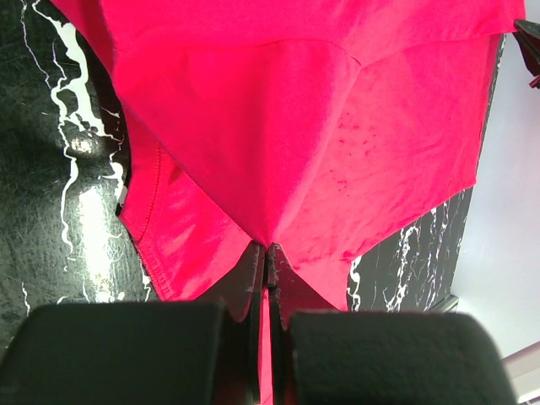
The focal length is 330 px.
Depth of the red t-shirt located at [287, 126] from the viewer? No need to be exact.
0.18 metres or so.
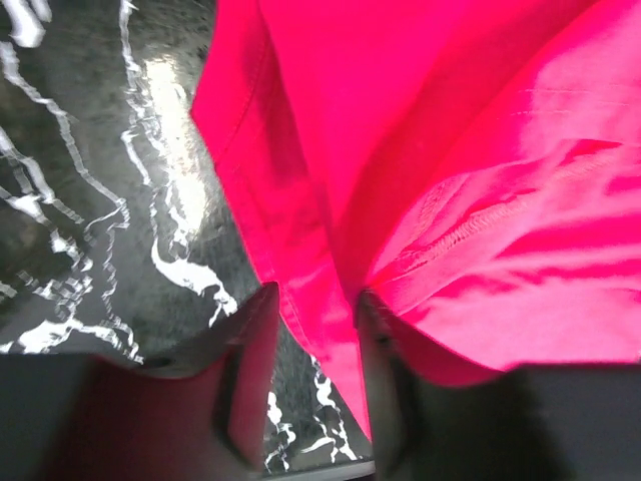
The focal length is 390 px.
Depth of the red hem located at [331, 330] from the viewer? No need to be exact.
0.20 metres or so.
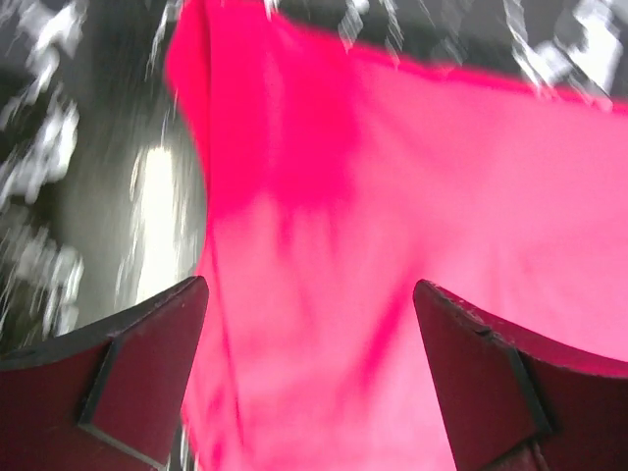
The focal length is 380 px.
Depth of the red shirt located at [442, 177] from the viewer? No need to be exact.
0.22 metres or so.
